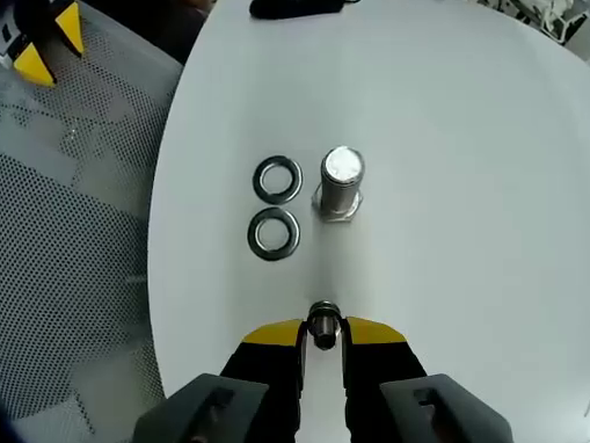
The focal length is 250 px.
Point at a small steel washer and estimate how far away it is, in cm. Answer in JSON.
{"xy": [268, 213], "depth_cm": 16.5}
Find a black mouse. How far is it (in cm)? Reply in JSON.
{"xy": [299, 4], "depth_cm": 19.9}
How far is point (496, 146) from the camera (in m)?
0.166
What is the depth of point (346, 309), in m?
0.150
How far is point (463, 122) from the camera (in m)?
0.173
